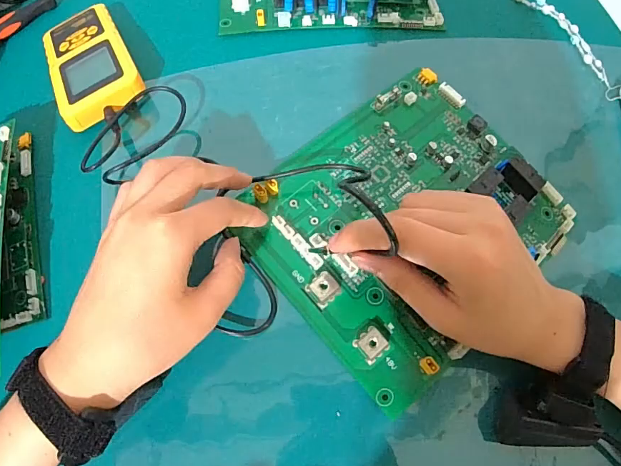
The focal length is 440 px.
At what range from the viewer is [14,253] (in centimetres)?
26.9

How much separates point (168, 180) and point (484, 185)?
0.631ft

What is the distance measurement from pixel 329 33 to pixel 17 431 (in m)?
0.367

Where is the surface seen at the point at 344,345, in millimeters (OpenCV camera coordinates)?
(21, 67, 259)

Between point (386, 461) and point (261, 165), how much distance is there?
0.213 meters

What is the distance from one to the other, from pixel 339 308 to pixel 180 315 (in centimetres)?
10.6

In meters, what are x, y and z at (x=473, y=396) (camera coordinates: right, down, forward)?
(0.103, 0.097, 0.243)

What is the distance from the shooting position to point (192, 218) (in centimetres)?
20.6

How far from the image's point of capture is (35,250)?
282mm

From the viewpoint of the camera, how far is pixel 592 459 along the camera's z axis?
229mm

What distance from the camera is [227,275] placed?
22.5 centimetres

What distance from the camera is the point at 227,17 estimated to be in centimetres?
36.2

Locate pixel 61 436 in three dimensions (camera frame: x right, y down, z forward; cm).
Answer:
(-11.1, 9.2, 16.0)

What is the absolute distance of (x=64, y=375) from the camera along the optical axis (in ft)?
0.567

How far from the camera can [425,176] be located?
30.2 cm

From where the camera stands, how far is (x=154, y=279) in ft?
0.625

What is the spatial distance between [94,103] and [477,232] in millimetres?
283

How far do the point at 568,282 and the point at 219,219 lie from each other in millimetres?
246
